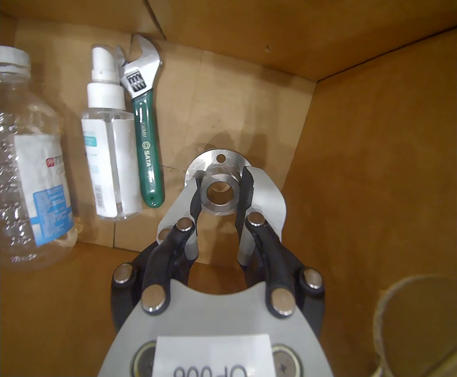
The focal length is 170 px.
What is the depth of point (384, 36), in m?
0.072
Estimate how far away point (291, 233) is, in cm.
15.5
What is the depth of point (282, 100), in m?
0.168
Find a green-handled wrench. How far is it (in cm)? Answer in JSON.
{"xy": [137, 75], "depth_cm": 14.5}
